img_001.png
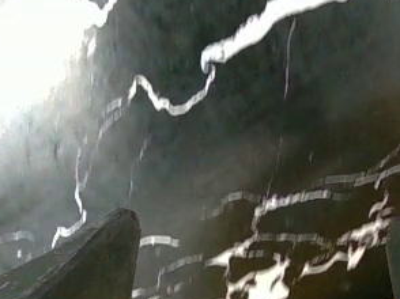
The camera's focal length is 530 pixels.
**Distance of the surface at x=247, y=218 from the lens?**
19.3 centimeters

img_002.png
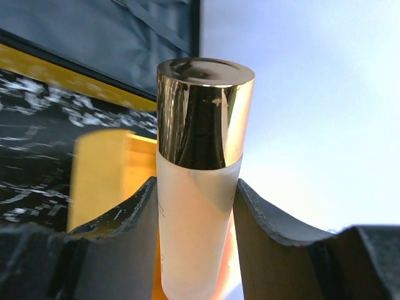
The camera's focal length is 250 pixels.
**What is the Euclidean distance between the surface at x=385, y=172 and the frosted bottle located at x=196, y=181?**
34.9 centimeters

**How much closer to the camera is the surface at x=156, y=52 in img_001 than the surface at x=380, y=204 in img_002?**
17.6 centimeters

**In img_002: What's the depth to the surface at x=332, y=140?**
38.0 centimeters

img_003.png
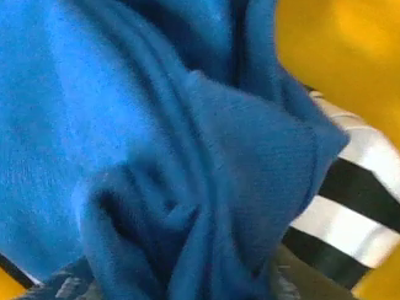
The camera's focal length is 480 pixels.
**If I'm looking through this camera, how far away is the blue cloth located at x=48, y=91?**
12.6 centimeters

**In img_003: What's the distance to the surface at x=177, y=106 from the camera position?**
10.3 centimeters

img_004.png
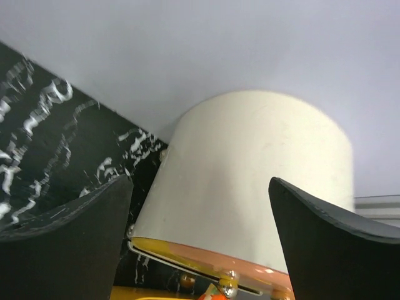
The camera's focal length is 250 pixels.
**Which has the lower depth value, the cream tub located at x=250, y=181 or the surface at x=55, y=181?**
the cream tub located at x=250, y=181

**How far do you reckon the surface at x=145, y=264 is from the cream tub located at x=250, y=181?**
23.9 centimeters

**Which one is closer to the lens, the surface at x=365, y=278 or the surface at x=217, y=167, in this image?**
the surface at x=365, y=278

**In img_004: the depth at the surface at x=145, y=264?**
35.5 centimeters

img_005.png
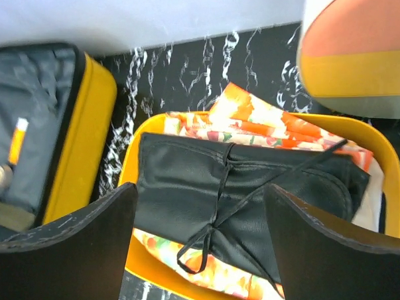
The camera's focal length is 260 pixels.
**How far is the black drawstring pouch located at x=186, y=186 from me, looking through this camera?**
28.0 centimeters

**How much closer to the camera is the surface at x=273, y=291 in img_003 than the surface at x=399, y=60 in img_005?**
11.4 centimeters

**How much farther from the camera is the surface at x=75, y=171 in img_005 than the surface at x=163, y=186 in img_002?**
35.2 centimeters

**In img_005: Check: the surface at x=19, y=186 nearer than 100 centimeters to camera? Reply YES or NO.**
YES

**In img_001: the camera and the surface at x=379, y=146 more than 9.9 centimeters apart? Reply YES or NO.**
YES

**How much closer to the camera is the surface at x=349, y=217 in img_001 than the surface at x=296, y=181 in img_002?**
21.1 centimeters

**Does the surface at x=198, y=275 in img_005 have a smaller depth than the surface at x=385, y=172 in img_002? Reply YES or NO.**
YES

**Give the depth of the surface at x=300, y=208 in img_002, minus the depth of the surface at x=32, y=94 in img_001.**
22.8 centimeters

